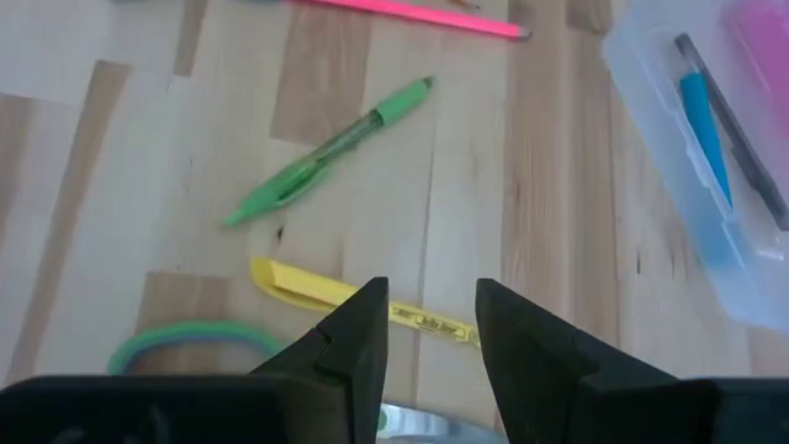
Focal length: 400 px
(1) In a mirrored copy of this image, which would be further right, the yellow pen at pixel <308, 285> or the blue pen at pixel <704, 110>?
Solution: The yellow pen
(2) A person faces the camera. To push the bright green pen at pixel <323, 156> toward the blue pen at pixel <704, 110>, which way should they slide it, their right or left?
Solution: Left
